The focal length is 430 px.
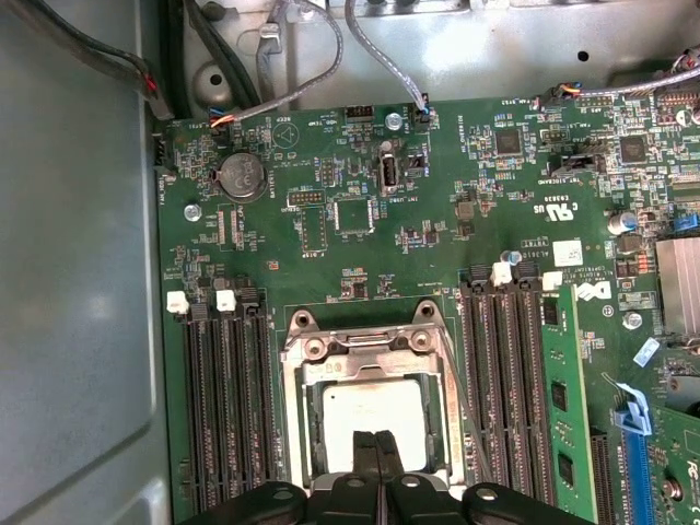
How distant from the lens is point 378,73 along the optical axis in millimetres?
214

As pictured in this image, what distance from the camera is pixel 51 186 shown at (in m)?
0.130

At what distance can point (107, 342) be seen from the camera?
0.153 m

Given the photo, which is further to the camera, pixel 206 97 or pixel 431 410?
pixel 206 97

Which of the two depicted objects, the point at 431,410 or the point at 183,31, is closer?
the point at 431,410

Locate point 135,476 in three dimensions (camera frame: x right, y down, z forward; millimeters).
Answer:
(-82, 79, 162)

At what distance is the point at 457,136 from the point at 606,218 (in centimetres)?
7.7

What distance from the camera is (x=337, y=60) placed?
7.01 inches

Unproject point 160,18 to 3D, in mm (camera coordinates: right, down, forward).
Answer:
(-92, -121, 208)

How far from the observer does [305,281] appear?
19.3 centimetres

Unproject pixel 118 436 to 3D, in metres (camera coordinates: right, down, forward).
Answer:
(-0.083, 0.061, 0.154)

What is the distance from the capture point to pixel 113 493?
0.148 metres

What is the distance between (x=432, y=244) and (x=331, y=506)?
12.5 centimetres

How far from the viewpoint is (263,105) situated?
0.177 metres

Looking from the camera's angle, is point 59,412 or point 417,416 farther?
point 417,416

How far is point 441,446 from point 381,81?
0.570 ft

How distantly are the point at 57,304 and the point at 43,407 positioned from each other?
2.9 cm

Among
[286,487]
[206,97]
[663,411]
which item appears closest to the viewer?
[286,487]

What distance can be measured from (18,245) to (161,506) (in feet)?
0.427

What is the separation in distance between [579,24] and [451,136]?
3.71 inches

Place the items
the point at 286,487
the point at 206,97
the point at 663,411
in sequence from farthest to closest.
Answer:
1. the point at 206,97
2. the point at 663,411
3. the point at 286,487

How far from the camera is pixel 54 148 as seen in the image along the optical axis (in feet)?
0.432

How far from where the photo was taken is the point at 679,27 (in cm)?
21.4
